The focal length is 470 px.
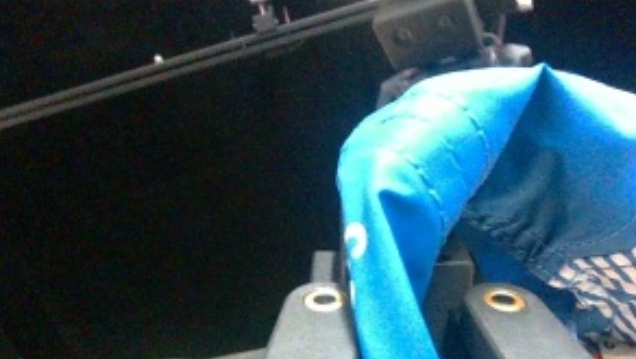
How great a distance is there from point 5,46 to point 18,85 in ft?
0.271

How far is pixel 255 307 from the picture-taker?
127.0cm

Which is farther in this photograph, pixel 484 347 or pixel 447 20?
pixel 447 20

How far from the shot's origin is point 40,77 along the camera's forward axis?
1.088 meters

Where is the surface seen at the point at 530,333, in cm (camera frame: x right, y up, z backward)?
(3.2, -2.3, -6.7)

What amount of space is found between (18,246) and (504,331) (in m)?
1.461

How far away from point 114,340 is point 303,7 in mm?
1070

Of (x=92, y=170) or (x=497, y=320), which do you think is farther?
(x=92, y=170)

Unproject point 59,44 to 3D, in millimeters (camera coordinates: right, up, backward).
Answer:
(-554, 289, -1064)

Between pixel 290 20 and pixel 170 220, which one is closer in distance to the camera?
pixel 290 20

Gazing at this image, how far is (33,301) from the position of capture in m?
1.329

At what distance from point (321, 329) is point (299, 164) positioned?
3.407ft

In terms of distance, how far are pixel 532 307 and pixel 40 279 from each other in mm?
1481

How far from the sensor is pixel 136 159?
1.150 metres

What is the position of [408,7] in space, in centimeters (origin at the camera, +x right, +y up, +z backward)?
(4.0, 7.5, -21.1)

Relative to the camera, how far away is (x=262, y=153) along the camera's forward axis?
110.7 cm

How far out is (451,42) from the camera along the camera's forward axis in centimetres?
21.4

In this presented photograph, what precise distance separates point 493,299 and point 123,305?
1399 millimetres

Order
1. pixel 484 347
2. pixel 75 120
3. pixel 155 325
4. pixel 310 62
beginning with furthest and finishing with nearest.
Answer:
pixel 155 325, pixel 75 120, pixel 310 62, pixel 484 347

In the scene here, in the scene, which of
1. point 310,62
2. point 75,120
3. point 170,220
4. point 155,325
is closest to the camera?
point 310,62

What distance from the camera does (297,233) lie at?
3.857 feet

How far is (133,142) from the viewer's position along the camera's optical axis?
1.131 m

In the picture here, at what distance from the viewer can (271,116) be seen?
42.12 inches
